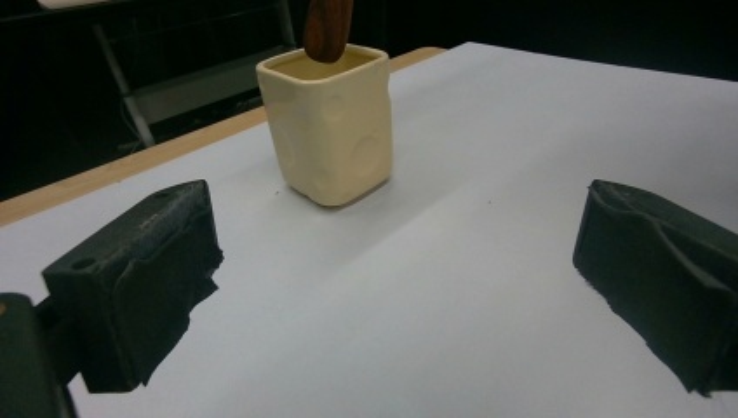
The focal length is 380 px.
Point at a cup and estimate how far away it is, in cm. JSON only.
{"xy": [328, 122], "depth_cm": 26.3}
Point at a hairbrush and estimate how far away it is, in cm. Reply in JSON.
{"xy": [328, 28], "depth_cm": 27.7}
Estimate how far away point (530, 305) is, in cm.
22.9
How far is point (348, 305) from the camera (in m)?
0.238
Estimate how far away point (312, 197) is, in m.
0.315
